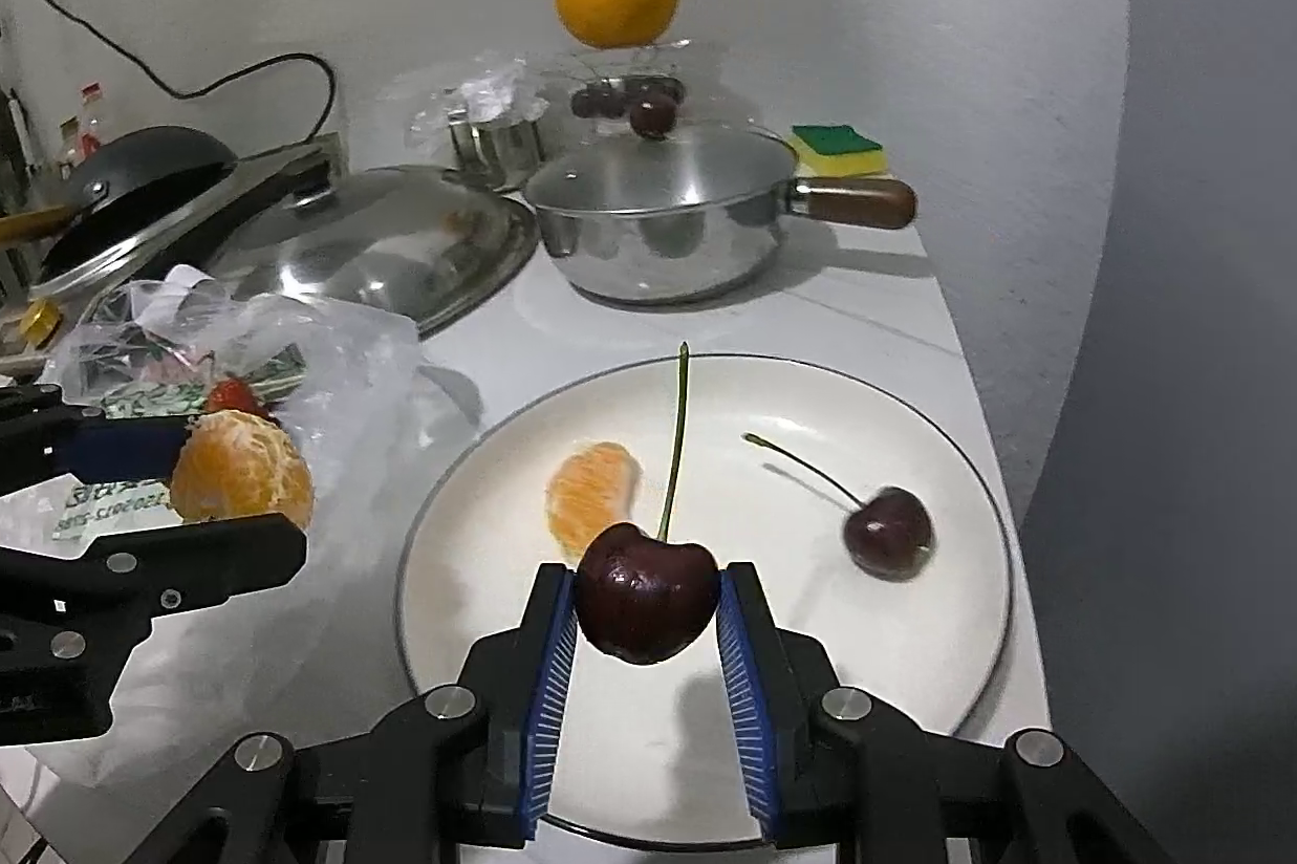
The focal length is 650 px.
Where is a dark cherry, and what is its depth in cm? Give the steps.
Pixel: (646, 589)
Edge pixels: (574, 576), (711, 619)
Size in pixels = sqrt((711 - 574)^2 + (619 - 576)^2) = 144 px
Actual size ≈ 2.6 cm
Depth = focal length * actual size / size in pixels = 650 * 2.6 / 144 = 11.7 cm
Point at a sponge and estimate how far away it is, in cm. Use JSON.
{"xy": [840, 148], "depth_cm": 50.8}
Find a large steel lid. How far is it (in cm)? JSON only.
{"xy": [383, 249], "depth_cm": 38.5}
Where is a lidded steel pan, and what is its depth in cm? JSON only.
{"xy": [663, 229], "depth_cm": 31.7}
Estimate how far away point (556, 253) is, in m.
0.369
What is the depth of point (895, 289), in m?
0.354
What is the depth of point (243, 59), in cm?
62.1
